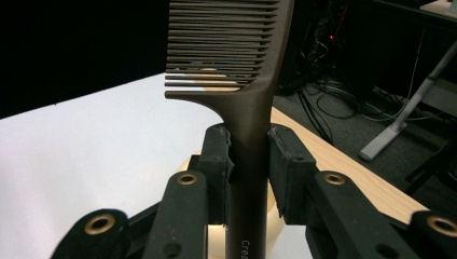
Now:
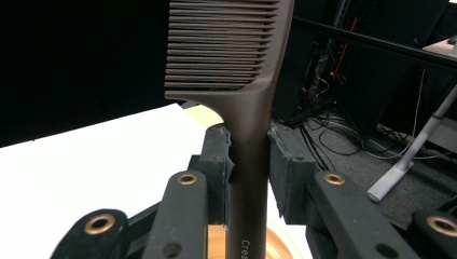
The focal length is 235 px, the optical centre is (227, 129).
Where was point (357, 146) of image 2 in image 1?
[353, 109]
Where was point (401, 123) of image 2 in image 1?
[398, 86]
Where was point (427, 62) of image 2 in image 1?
[425, 22]
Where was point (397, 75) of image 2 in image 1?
[395, 36]
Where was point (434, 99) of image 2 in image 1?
[432, 61]
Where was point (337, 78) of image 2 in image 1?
[337, 41]
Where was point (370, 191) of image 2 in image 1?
[363, 151]
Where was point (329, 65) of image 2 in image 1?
[328, 28]
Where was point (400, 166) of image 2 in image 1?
[393, 127]
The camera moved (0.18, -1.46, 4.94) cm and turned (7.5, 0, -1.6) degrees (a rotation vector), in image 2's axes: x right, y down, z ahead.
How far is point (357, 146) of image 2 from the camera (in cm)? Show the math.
In image 1: (353, 109)
Lens distortion: small
With the camera's turn undone = (353, 109) rotated by (-7.5, 0, 1.6) degrees = (353, 143)
Disparity in x = 353 - 357 = -4 px, too small to triangulate
Depth ≈ 160.1 cm
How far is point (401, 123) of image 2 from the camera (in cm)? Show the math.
In image 1: (398, 86)
Lens distortion: small
With the camera's turn undone = (398, 86) rotated by (-7.5, 0, 1.6) degrees = (396, 122)
Disparity in x = 396 - 401 = -5 px, too small to triangulate
Depth ≈ 156.9 cm
